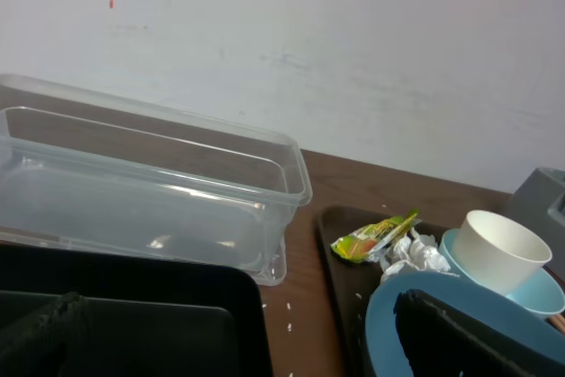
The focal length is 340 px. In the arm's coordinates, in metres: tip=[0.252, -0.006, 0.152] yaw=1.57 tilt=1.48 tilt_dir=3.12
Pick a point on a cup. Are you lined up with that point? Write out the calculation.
Cup: pixel (500, 251)
Going straight down, the gripper lands: below the picture
Error right in the picture: about 0.262 m
Error up in the picture: about 0.168 m
Picture right, in the arm's axes = (cos(yaw), sin(yaw)) = (cos(1.57), sin(1.57)) = (0.001, 1.000)
Picture up, in the arm's axes = (-sin(yaw), cos(yaw)) = (-1.000, 0.001)
Move = error right * picture right + error up * picture up = 0.262 * (0.001, 1.000) + 0.168 * (-1.000, 0.001) = (-0.168, 0.262) m
Target = tip + move = (0.252, -0.006) + (-0.168, 0.262) = (0.084, 0.256) m
Distance to move = sqrt((-0.168)^2 + 0.262^2) = 0.311 m
Lined up (within 0.02 m)? 0.311 >= 0.02, so no
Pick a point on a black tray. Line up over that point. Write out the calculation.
Black tray: pixel (177, 310)
Going straight down, the gripper lands: below the picture
Error right in the picture: about -0.012 m
Error up in the picture: about 0.122 m
Picture right, in the arm's axes = (cos(yaw), sin(yaw)) = (cos(1.57), sin(1.57)) = (0.001, 1.000)
Picture up, in the arm's axes = (-sin(yaw), cos(yaw)) = (-1.000, 0.001)
Move = error right * picture right + error up * picture up = -0.012 * (0.001, 1.000) + 0.122 * (-1.000, 0.001) = (-0.122, -0.012) m
Target = tip + move = (0.252, -0.006) + (-0.122, -0.012) = (0.130, -0.018) m
Distance to move = sqrt((-0.122)^2 + (-0.012)^2) = 0.123 m
Lined up before the move (within 0.02 m)? 0.123 >= 0.02, so no
